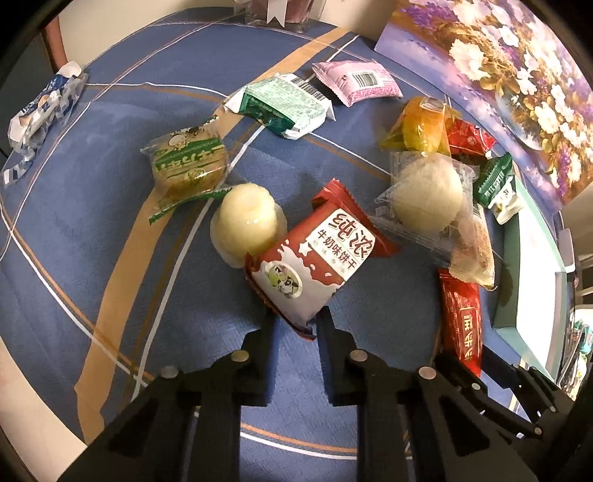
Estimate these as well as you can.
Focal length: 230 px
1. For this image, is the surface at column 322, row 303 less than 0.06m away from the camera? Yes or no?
no
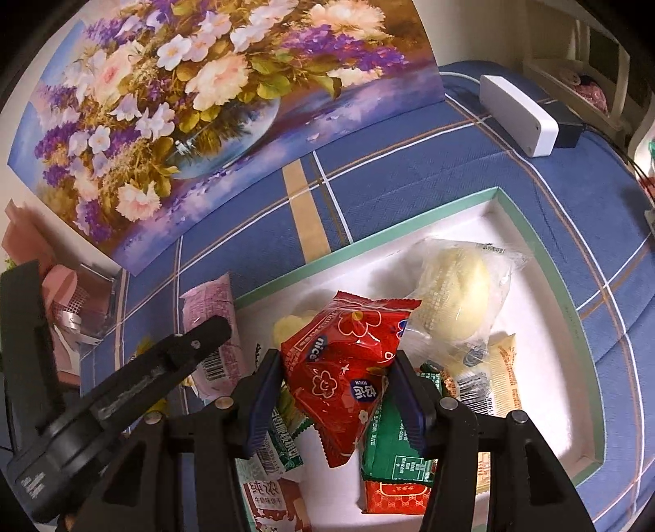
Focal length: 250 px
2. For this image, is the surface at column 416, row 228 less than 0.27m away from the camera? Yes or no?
yes
